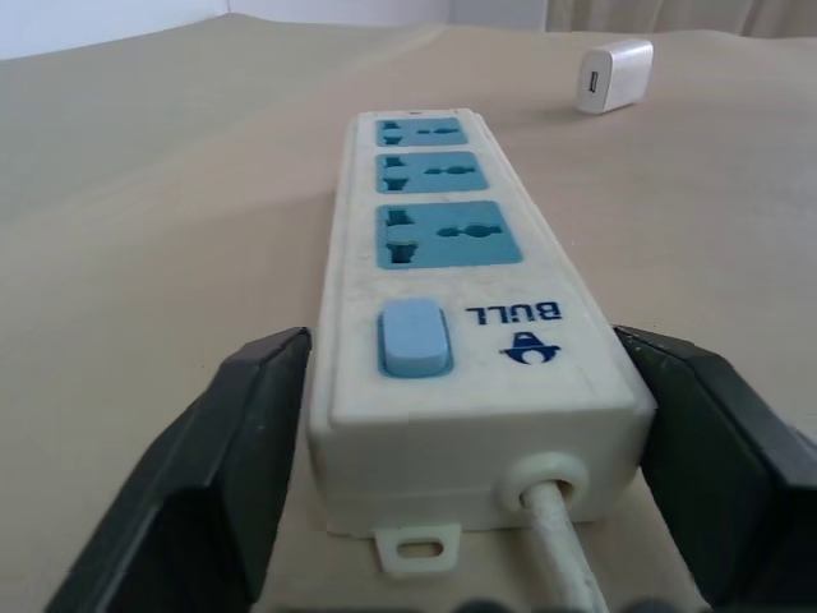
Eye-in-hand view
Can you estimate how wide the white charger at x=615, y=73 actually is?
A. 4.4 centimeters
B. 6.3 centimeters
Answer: A
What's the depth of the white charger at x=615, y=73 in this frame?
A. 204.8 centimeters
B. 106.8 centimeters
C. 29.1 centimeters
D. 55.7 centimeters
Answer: C
